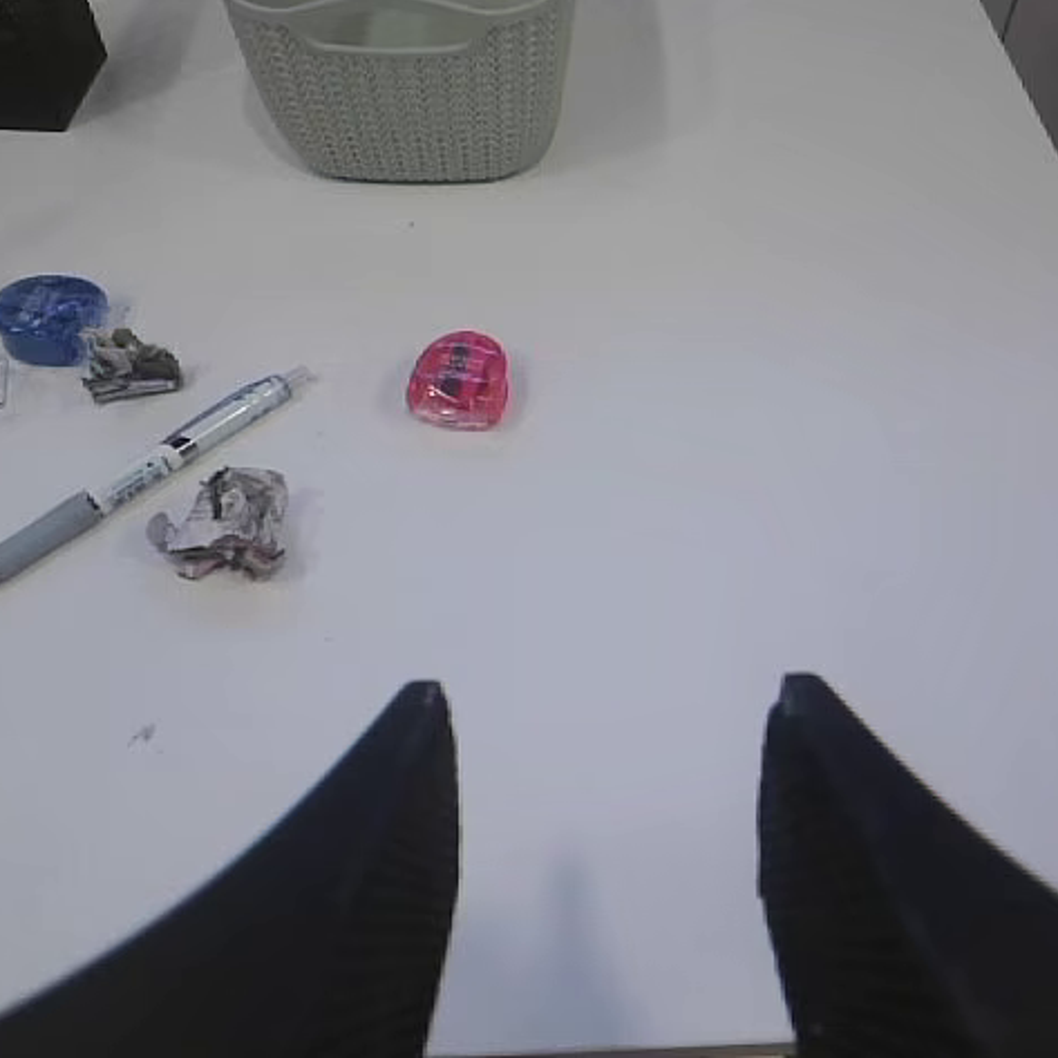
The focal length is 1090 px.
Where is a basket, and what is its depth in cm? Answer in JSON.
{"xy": [414, 83], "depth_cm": 47.3}
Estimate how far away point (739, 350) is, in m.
0.463
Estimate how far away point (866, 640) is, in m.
0.375
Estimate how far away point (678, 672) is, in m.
0.367
